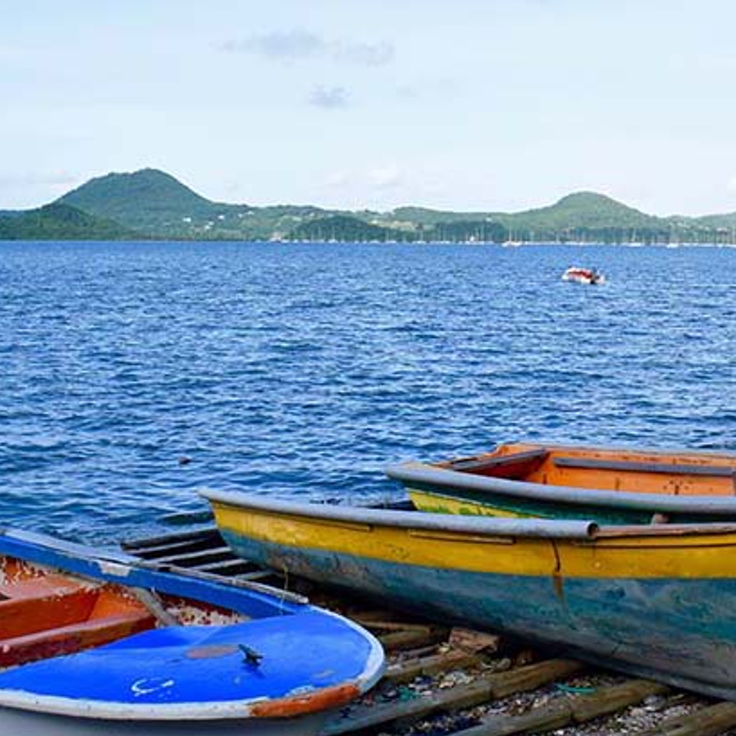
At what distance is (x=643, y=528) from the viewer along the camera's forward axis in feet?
24.3

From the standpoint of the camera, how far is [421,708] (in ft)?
24.2

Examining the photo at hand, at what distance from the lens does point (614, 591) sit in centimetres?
762

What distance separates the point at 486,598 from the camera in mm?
8245

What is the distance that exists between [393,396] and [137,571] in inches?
960

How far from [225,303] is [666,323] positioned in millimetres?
28846

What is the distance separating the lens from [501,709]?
757cm

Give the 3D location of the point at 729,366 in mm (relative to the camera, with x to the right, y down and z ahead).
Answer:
(11775, -64, 39379)

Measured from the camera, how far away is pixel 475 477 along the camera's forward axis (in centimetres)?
938

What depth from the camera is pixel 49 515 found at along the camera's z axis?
716 inches

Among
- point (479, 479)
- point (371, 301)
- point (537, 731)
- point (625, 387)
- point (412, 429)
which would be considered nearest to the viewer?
point (537, 731)

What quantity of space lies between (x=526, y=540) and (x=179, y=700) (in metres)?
3.26

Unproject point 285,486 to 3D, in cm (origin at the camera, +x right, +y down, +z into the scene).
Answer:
(-137, 196, 2007)

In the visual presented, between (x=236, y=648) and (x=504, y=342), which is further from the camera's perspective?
(x=504, y=342)

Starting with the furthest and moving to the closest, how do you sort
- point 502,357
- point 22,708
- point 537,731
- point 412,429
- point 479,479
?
point 502,357 → point 412,429 → point 479,479 → point 537,731 → point 22,708

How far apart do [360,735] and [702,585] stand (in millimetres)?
2205

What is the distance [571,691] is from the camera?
7805 millimetres

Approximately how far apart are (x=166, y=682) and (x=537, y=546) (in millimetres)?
3196

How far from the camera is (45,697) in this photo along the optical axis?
530 cm

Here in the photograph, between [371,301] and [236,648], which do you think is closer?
[236,648]

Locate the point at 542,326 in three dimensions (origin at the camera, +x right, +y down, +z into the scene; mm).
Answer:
(8351, -1984, 57719)

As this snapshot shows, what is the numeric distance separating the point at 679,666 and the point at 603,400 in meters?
24.1

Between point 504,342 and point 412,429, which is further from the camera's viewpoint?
point 504,342
